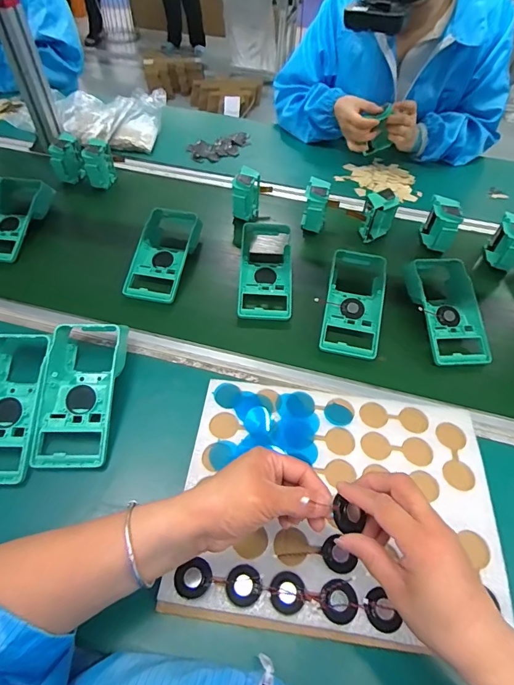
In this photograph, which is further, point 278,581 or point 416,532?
point 278,581

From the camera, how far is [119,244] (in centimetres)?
85.9

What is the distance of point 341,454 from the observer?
0.450 metres

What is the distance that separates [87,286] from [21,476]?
0.510m

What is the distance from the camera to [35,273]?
777mm

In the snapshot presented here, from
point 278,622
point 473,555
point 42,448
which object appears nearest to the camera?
point 278,622

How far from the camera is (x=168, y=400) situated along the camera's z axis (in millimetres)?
493

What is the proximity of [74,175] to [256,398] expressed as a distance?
670mm

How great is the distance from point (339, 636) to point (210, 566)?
0.131 m

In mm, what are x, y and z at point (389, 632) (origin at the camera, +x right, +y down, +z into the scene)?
(120, 262, 353)

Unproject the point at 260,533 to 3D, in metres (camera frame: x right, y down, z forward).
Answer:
(0.003, 0.195, 0.400)

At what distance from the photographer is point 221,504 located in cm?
28.7

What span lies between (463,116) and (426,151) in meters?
0.112

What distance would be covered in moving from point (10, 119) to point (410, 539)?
124.6cm

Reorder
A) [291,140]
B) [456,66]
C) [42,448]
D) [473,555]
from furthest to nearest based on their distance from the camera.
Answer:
[291,140], [456,66], [42,448], [473,555]

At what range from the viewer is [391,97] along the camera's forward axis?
904 millimetres

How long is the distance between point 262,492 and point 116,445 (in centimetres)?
23.5

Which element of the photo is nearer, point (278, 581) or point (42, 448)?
point (278, 581)

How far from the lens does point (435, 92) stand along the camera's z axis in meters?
0.894

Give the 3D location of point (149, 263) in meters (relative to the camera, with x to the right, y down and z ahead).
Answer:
(-0.179, -0.132, 0.651)

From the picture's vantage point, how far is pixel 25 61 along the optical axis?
30.22 inches

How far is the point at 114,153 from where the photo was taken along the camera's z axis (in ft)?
2.847

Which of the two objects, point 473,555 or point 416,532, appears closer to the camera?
point 416,532
